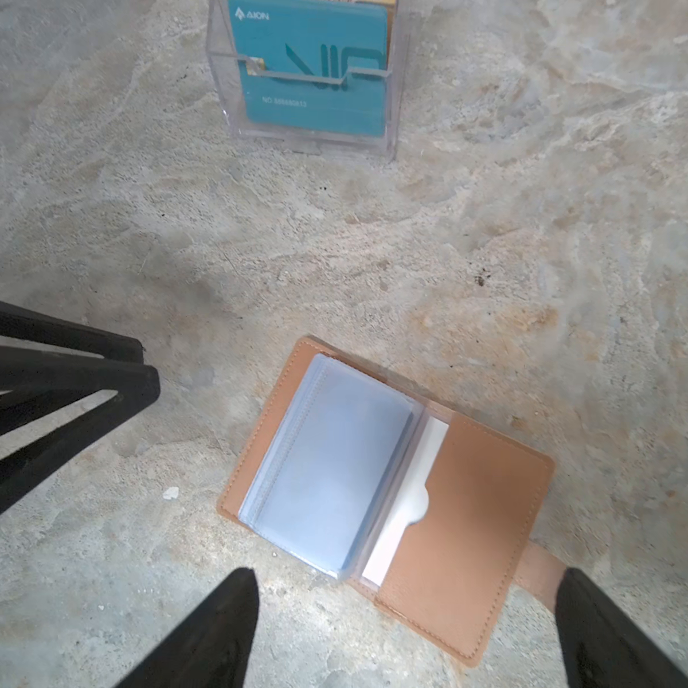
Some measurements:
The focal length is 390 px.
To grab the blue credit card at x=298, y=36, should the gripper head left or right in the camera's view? left
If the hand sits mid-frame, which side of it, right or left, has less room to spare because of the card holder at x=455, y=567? right
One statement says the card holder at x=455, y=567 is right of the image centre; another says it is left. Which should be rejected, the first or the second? the second
